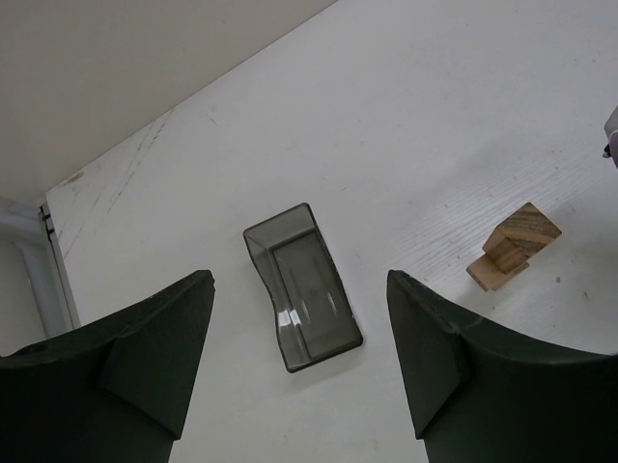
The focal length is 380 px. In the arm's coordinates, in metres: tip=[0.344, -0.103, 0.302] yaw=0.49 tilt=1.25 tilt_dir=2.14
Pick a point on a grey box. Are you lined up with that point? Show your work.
Grey box: at (302, 287)
Spot straight below the gripper: (372, 340)
Gap right in the image ≈ -0.078 m
Gap up in the image ≈ 0.062 m
Image right, in the arm's axes = (cos(yaw), sin(yaw)) = (cos(0.49), sin(0.49)) = (0.882, 0.471)
Image up, in the arm's axes = (-sin(yaw), cos(yaw)) = (-0.471, 0.882)
Move = gap right × image right + gap up × image up = -0.078 × (0.882, 0.471) + 0.062 × (-0.471, 0.882) = (-0.098, 0.018) m
New position = tip + move = (0.344, -0.103) + (-0.098, 0.018) = (0.246, -0.085) m
Distance to move = √((-0.098)² + 0.018²) = 0.100 m
Lined up (within 0.02 m)? 0.100 ≥ 0.02, so no
